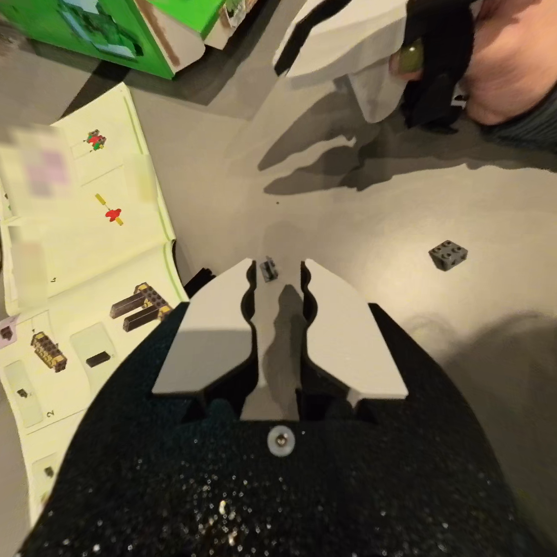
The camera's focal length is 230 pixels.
The distance between the lens and point (375,232) is 18.3 cm.
The depth of the booklet at (91,240) is 22.3 cm.
From the viewpoint of this photo, point (540,28) is 12.4 cm away.
When point (186,421) and point (498,75) are compared by camera distance, the farther is point (498,75).
From the viewpoint of this photo, point (412,209) is 18.2 cm away.
Between point (445,344) and the booklet at (91,240), the distance is 31.0 cm.
Taking depth into account, point (412,209) and point (540,28) are 10.4 cm apart.
Point (393,241) appears at a camera distance of 17.9 cm.
